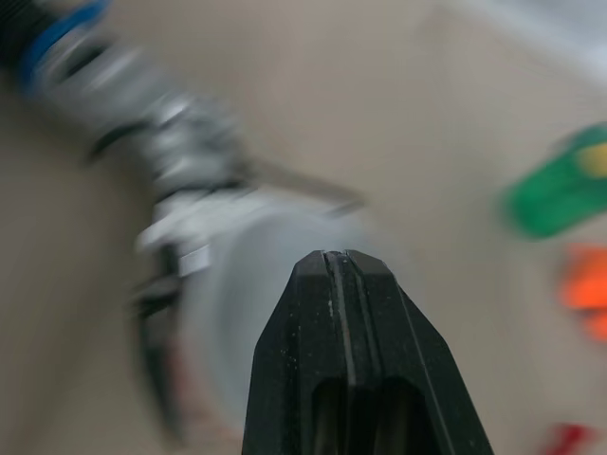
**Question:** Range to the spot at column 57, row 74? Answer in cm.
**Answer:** ~22.1 centimetres

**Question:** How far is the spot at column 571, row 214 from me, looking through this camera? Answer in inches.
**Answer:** ~13.7 inches

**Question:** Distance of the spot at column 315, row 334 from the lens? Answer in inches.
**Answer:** ~2.5 inches

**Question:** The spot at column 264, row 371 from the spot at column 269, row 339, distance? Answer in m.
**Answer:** ~0.006 metres

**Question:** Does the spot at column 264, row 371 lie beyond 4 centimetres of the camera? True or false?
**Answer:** true

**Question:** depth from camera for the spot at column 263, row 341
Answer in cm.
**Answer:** ~6.6 centimetres

